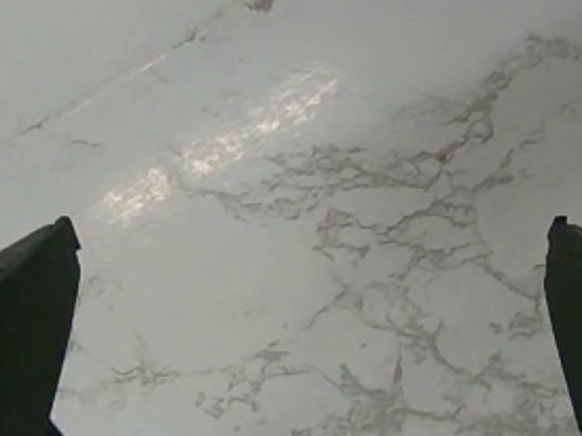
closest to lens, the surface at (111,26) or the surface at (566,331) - the surface at (566,331)
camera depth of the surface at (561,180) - 26.1 cm
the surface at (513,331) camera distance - 28.5 cm
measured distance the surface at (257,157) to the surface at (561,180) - 9.8 cm
